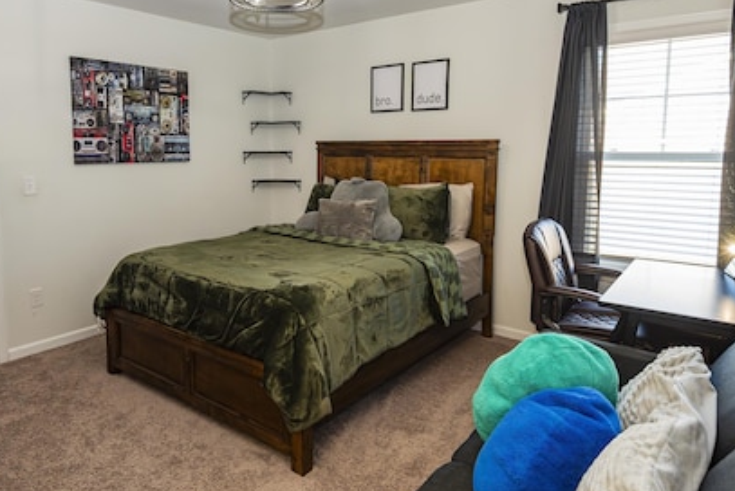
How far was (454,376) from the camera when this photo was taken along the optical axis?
349 cm

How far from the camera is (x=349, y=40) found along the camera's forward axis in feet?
14.8

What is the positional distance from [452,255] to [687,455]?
99.9 inches

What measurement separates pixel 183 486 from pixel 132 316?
1120mm

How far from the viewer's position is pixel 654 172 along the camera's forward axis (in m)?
3.55

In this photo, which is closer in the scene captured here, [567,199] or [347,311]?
[347,311]

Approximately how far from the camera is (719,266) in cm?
334

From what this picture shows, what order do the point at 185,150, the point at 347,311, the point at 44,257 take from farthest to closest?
the point at 185,150, the point at 44,257, the point at 347,311

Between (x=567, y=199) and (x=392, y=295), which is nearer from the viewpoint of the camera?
(x=392, y=295)

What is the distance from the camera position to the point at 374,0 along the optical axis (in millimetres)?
3812

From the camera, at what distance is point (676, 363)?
67.7 inches

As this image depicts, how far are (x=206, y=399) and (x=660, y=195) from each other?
2.93 meters

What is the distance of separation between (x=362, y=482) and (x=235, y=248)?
1.71 metres

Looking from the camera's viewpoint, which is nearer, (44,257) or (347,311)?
(347,311)

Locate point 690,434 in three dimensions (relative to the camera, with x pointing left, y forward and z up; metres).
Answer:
(-0.64, 1.22, -0.37)

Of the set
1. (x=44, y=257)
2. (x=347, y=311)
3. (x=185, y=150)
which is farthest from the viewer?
(x=185, y=150)

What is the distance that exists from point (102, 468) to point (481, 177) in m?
3.05

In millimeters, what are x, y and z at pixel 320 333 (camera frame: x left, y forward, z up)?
(224, 2444, -389)

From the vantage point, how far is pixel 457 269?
12.1 ft

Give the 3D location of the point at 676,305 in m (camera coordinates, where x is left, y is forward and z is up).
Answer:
(-1.24, 2.44, -0.24)

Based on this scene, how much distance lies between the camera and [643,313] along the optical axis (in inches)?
94.3

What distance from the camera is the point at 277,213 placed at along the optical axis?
17.2ft

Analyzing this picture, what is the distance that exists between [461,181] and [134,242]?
8.50 ft
